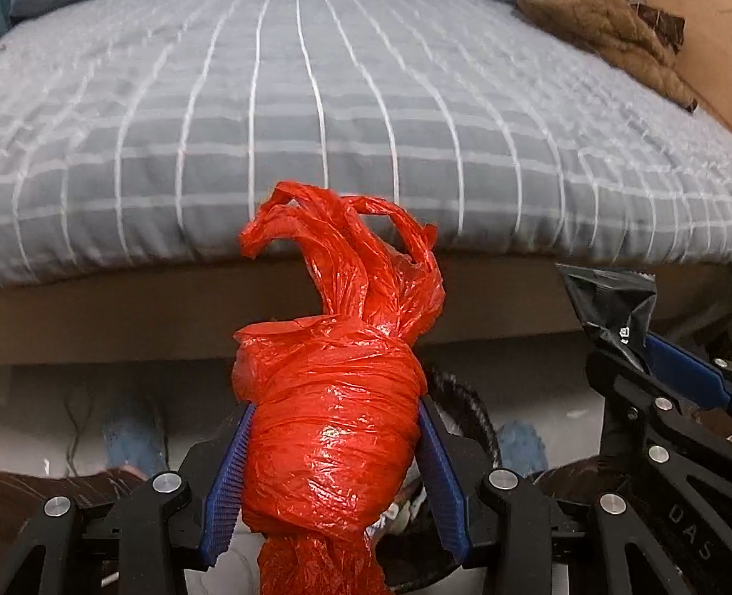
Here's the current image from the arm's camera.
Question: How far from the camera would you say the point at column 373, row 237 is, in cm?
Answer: 14.3

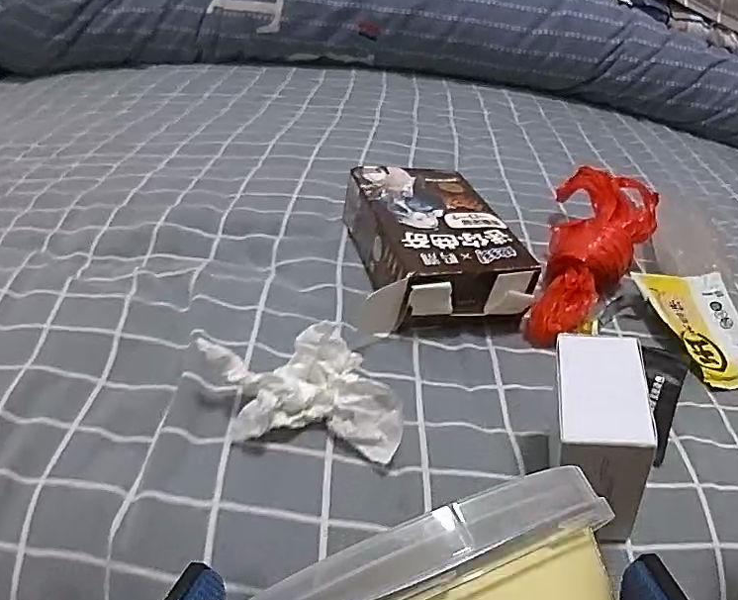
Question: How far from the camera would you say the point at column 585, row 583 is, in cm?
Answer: 8.9

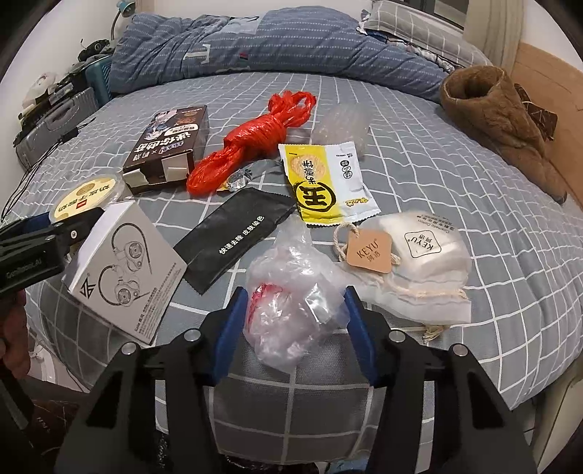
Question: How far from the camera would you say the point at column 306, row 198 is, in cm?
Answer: 20.9

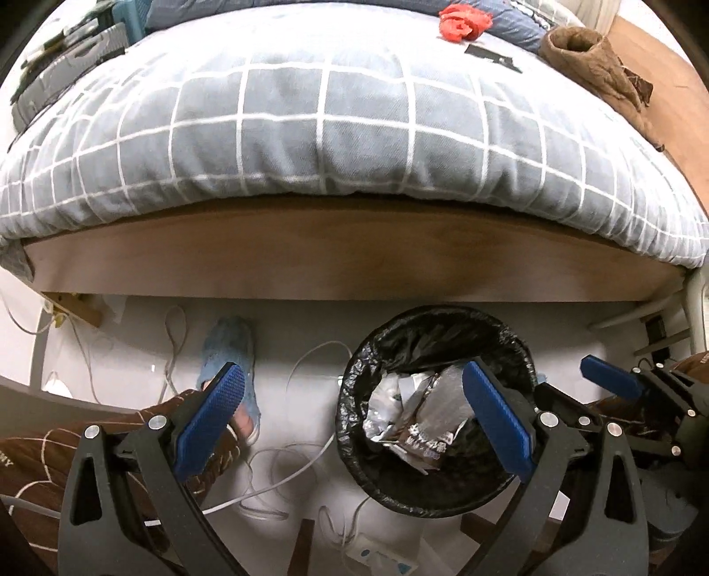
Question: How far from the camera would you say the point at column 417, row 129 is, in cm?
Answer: 12.6

